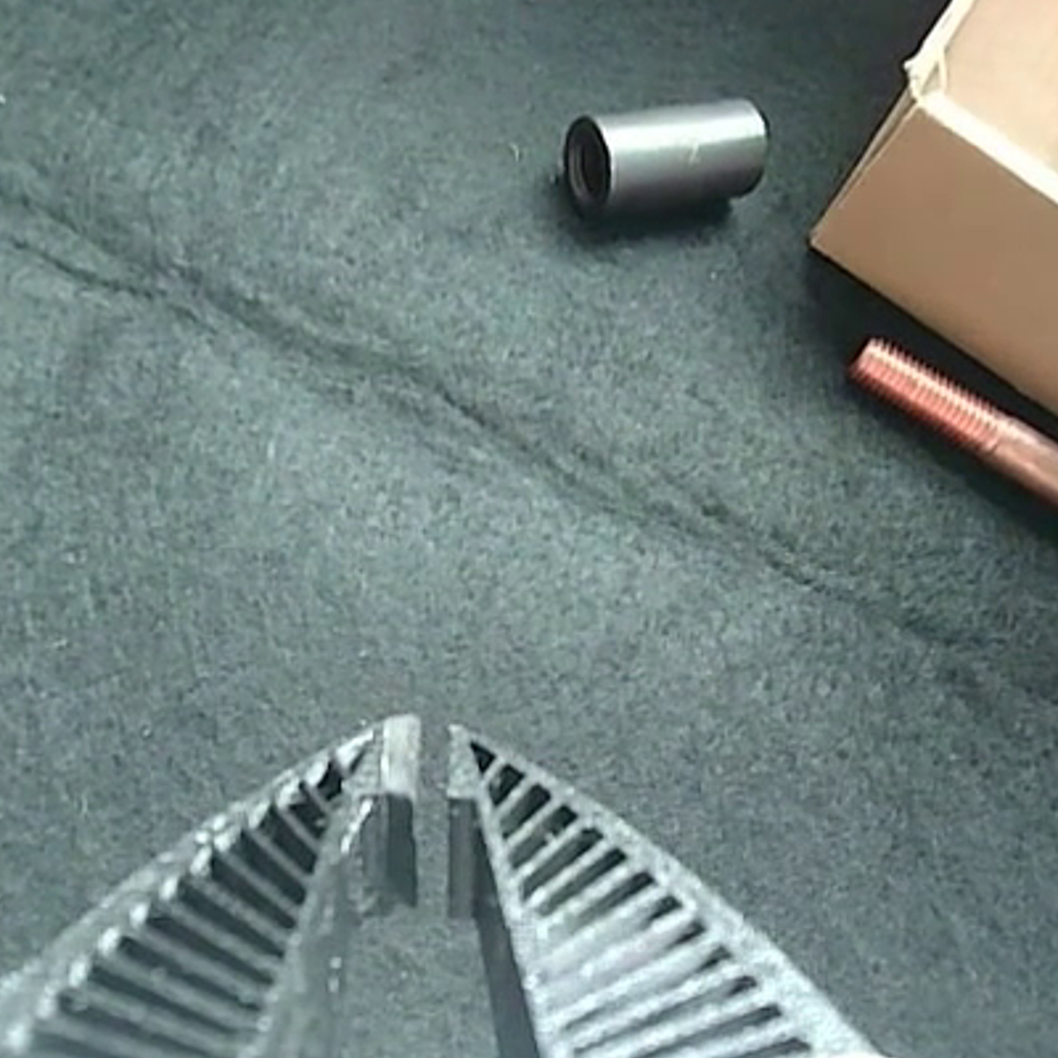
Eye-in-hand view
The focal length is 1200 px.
Operator: From the camera's view, which side of the loose dark sleeve at (665,157) should you push, right or left, to slide it away from the bare copper bolt at (1035,466)? Answer in JSON.
Robot: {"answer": "right"}
Operator: If I'm looking into the lens and want the loose dark sleeve at (665,157) moved next to the bare copper bolt at (1035,466), do I move it to my right or left? Answer in JSON.
Robot: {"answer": "left"}
